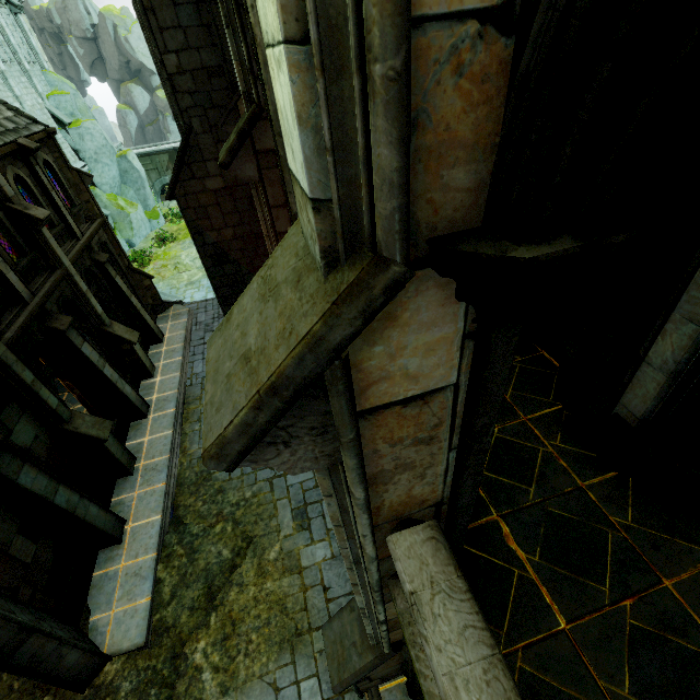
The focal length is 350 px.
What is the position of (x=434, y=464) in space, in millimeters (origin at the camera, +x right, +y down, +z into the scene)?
(535, 722, 2211)

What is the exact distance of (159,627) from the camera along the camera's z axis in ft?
28.8

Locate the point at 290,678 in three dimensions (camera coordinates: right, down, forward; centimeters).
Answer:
(-134, 741, 789)

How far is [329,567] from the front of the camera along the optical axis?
950 cm

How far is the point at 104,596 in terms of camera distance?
9.27 m

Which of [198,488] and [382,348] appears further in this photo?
[198,488]

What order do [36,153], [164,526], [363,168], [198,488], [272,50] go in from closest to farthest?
1. [363,168]
2. [272,50]
3. [164,526]
4. [198,488]
5. [36,153]

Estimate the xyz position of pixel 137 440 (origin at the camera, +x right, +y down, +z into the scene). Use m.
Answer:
(-7.99, 3.39, 13.14)

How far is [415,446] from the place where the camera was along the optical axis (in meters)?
2.02

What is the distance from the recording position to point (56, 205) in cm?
1312

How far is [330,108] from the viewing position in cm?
97

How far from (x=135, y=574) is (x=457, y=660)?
1107cm

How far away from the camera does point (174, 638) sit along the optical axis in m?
8.57

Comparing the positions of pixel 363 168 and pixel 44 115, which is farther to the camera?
pixel 44 115

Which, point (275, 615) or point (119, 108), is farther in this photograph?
point (119, 108)

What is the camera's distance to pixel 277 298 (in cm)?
160

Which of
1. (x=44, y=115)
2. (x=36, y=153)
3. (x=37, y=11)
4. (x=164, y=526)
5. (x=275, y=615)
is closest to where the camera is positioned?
(x=275, y=615)

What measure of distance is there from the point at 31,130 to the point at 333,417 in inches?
714

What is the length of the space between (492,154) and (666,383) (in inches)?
126

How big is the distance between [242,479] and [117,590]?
410 cm

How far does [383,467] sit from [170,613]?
34.0ft

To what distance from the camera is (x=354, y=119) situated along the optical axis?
0.97 meters

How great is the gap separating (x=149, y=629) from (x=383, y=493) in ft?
33.6
